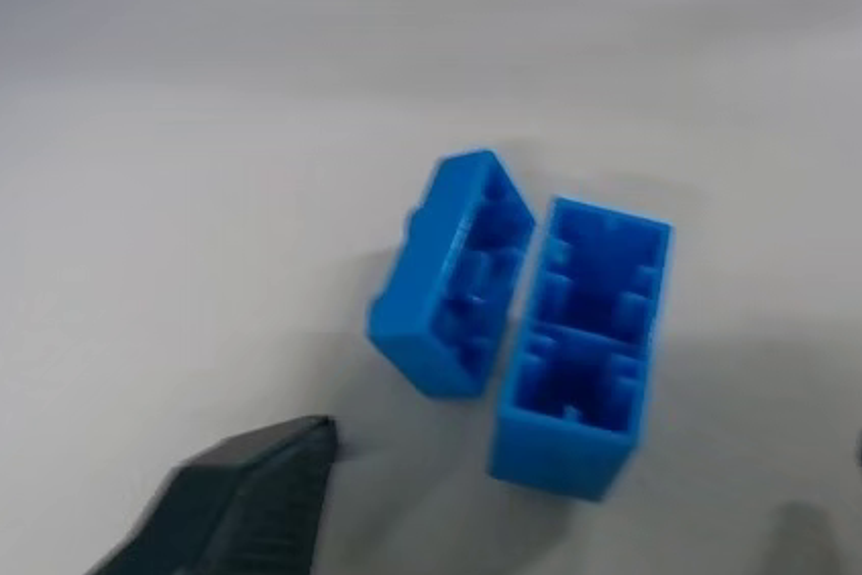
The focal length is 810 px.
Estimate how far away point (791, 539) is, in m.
0.105
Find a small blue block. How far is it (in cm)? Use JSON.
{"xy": [439, 306], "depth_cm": 10.1}
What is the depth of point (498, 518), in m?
0.105
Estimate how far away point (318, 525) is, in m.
0.099
